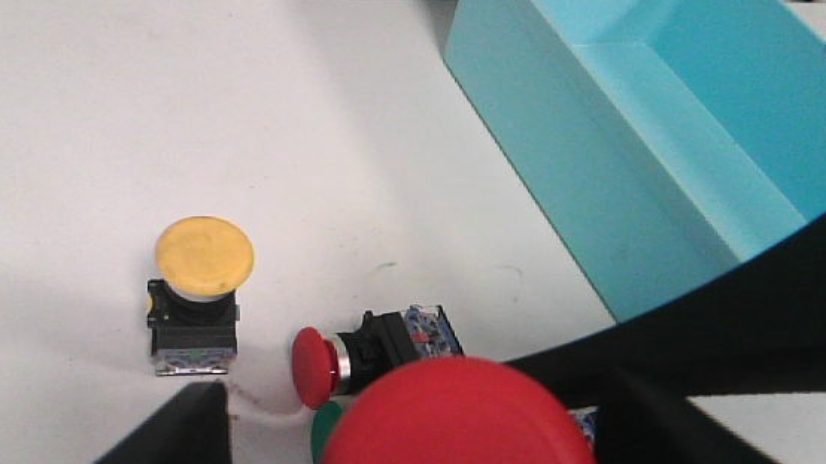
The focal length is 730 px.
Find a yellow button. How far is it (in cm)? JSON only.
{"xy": [203, 252], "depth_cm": 28.0}
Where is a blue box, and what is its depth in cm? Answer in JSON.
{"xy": [664, 105], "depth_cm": 57.5}
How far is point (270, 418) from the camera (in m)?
0.325
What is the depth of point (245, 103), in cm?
44.1
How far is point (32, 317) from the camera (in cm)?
31.9
